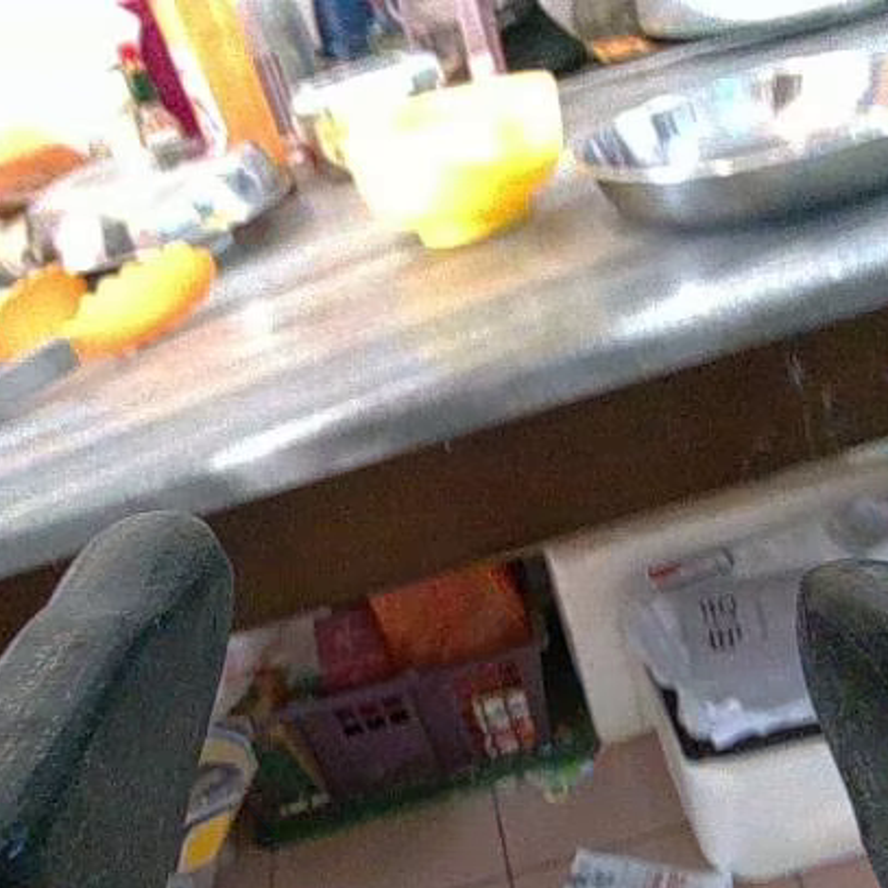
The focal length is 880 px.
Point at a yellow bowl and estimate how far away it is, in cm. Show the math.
Position in the image: (450, 162)
Opposite edges: (361, 190), (562, 139)
Size in the image = sqrt((562 - 361)^2 + (190 - 139)^2) = 207 px
True size ≈ 9.4 cm
Distance from the camera = focal length * true size / size in the image = 880 * 9.4 / 207 = 40.0 cm
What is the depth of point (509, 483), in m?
0.329
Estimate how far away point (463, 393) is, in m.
0.287
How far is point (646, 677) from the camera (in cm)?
82.0
